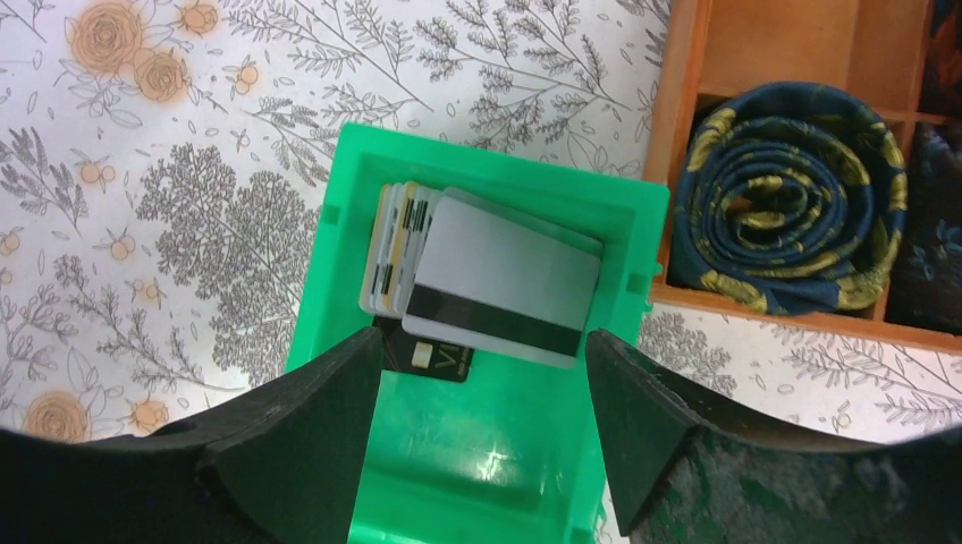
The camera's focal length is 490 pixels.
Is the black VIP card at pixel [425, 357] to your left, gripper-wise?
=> Yes.
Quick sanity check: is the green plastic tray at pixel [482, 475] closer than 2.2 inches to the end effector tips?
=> No.
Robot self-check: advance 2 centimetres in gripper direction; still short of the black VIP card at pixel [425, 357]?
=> Yes.
